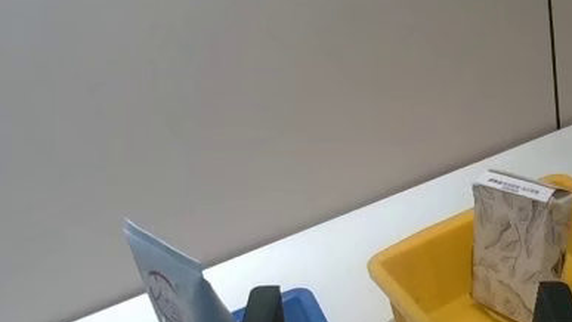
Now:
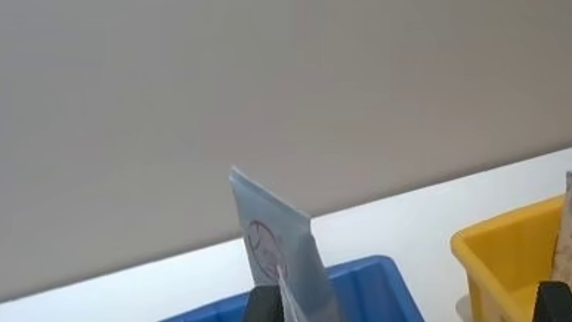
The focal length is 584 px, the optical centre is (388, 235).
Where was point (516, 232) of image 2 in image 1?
[432, 249]
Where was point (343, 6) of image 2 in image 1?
[240, 42]
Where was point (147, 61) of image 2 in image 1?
[39, 116]
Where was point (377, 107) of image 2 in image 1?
[289, 138]
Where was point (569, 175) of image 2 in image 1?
[475, 187]
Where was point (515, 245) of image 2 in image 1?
[433, 263]
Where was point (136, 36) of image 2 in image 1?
[25, 91]
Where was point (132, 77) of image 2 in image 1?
[25, 134]
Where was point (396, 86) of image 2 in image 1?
[305, 116]
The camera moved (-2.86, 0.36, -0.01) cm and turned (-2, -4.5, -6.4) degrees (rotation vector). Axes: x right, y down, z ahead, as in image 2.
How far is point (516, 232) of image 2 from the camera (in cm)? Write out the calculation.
In image 1: (432, 249)
Lens distortion: small
With the camera's turn undone = (432, 249) rotated by (2, 4.5, 6.4) degrees = (478, 236)
Disparity in x = 478 − 516 = -38 px
Pixels from centre = 478 − 388 = 90 px
Depth = (focal length × move right − pixels from centre × move ahead) / disparity = (584 × (-2.86) − 90 × (-0.01)) / (-38) = (-1670.24 − (-0.9)) / (-38) = -1669.34 / (-38) = 43.9 cm
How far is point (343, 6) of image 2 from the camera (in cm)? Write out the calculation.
In image 1: (240, 42)
Lens distortion: small
With the camera's turn undone = (240, 42) rotated by (2, 4.5, 6.4) degrees = (310, 9)
Disparity in x = 310 − 343 = -33 px
Pixels from centre = 310 − 388 = -78 px
Depth = (focal length × move right − pixels from centre × move ahead) / disparity = (584 × (-2.86) − (-78) × (-0.01)) / (-33) = (-1670.24 − 0.78) / (-33) = -1671.02 / (-33) = 50.6 cm
